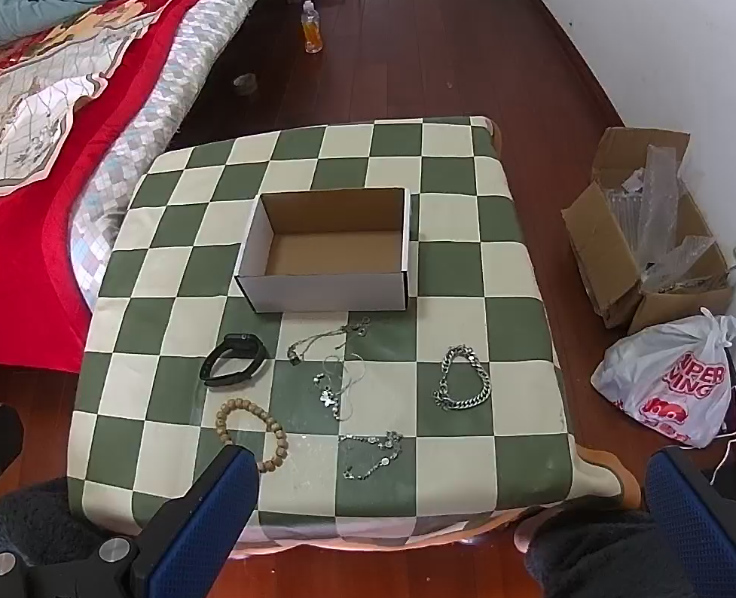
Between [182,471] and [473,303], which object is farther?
[473,303]

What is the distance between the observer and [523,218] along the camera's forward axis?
115.6 cm

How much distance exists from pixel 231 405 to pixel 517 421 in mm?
296

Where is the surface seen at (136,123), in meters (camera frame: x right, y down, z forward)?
(-0.467, -0.339, 0.789)

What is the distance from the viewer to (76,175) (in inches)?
25.89

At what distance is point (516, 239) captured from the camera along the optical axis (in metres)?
0.556

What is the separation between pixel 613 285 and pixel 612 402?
24.8 cm

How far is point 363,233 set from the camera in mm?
580

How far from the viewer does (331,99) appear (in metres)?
1.530

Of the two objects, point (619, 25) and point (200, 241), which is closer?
point (200, 241)

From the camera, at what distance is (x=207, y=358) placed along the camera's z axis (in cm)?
49.5

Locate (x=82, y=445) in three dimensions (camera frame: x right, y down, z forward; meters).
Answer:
(-0.352, 0.166, 0.463)

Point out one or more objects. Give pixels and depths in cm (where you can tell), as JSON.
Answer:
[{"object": "black wristband", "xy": [234, 358], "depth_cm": 50.6}, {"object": "small silver bracelet", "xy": [371, 455]}, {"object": "green-and-cream checked table", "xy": [500, 288], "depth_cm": 51.9}, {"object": "chunky silver chain bracelet", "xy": [462, 378]}, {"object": "white shopping bag", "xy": [676, 382], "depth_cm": 69.7}, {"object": "wooden bead bracelet", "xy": [255, 430]}]

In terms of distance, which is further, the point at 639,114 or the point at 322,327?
the point at 639,114

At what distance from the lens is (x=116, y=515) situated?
0.421m

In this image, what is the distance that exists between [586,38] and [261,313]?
5.332 ft

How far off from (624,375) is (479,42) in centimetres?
154.6

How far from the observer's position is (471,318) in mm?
502
